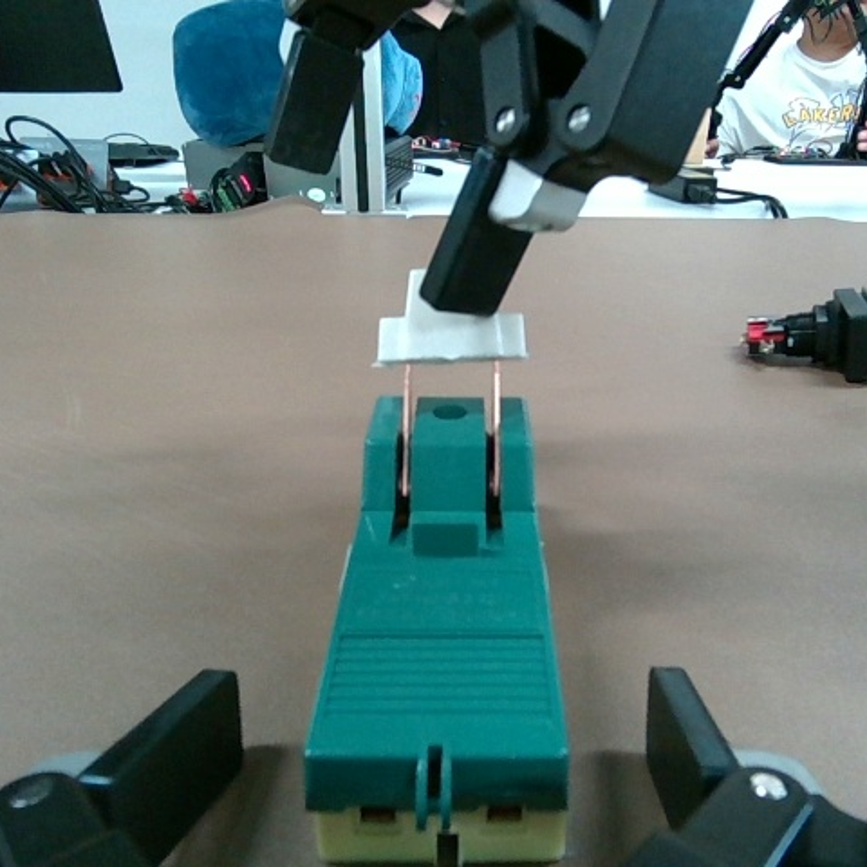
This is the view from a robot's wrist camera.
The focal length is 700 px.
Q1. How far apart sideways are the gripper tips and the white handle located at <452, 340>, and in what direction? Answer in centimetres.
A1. right by 0.2

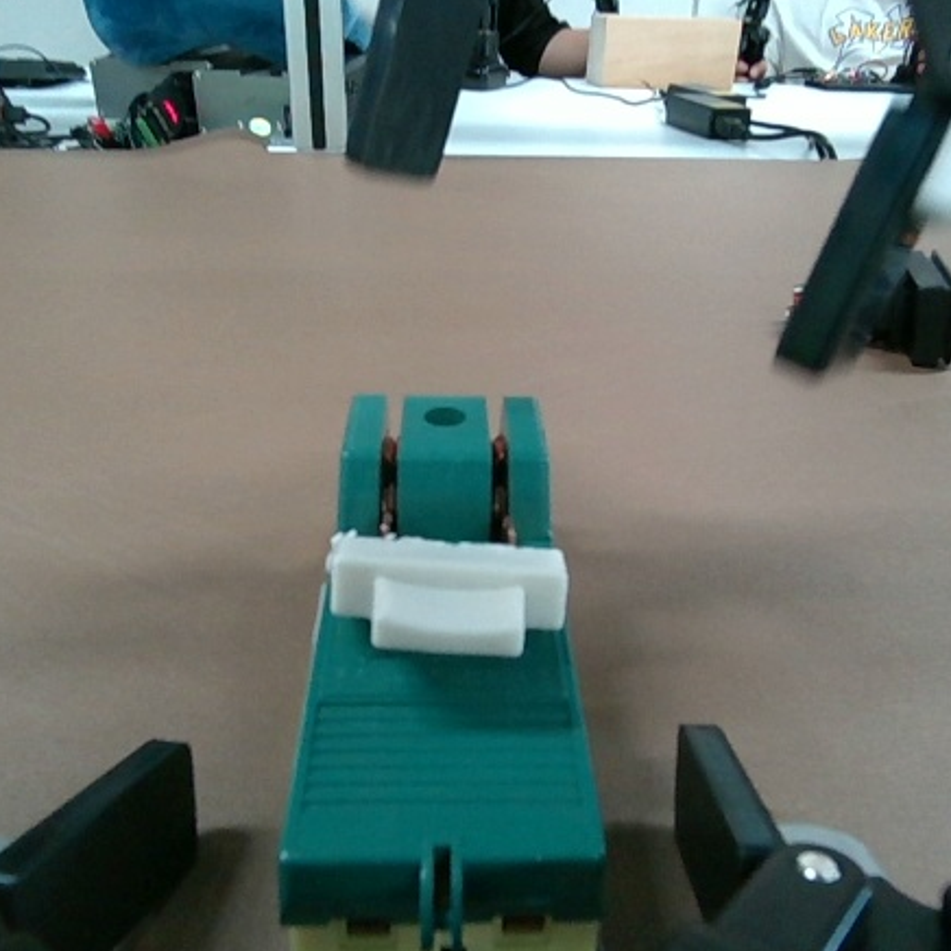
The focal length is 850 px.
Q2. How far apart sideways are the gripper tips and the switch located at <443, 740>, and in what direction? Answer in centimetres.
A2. right by 0.4

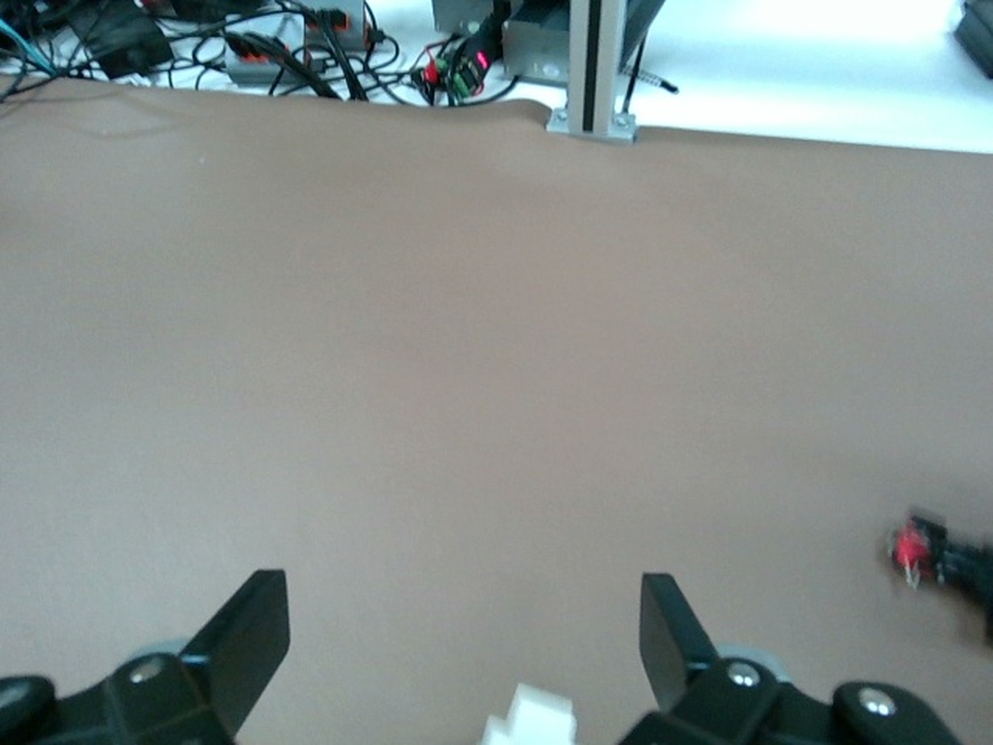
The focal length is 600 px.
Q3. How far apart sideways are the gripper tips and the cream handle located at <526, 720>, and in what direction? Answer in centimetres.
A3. right by 2.1

